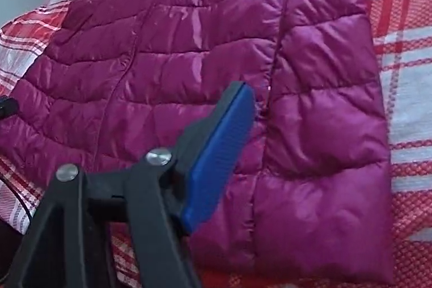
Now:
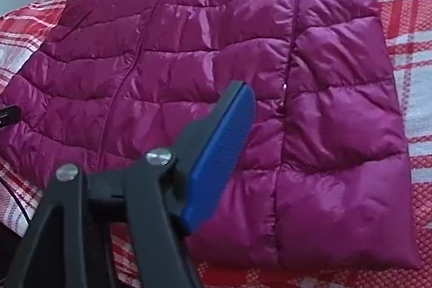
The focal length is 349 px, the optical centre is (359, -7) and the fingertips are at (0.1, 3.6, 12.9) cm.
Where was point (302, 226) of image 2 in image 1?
[277, 233]
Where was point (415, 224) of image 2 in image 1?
[393, 236]
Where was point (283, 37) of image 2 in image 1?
[270, 37]
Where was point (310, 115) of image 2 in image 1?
[291, 118]
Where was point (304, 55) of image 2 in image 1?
[288, 56]
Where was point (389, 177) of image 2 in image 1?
[366, 187]
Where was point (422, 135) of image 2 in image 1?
[407, 141]
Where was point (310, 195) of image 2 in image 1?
[287, 202]
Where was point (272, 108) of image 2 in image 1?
[256, 111]
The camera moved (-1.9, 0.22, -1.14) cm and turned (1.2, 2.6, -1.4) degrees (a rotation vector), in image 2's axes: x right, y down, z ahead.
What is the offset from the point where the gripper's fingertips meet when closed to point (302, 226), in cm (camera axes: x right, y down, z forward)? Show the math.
Same point in image 1: (277, 233)
Lens distortion: too large to triangulate
Depth by eye ≈ 14.0 cm
Right of the camera ≈ -2.8 cm
Down from the camera ≈ 11.3 cm
Offset = (right, down, depth) - fingertips = (-2.8, 11.3, 14.0) - (0.1, 3.6, 12.9) = (-2.9, 7.7, 1.1) cm
Would the fingertips close on that exact spot? no
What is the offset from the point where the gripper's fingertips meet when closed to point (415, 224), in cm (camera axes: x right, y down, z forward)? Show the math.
Same point in image 1: (393, 236)
Lens distortion: too large to triangulate
Depth by eye ≈ 14.0 cm
Right of the camera ≈ 2.7 cm
Down from the camera ≈ 11.2 cm
Offset = (right, down, depth) - fingertips = (2.7, 11.2, 14.0) - (0.1, 3.6, 12.9) = (2.6, 7.6, 1.1) cm
Would the fingertips close on that exact spot? no
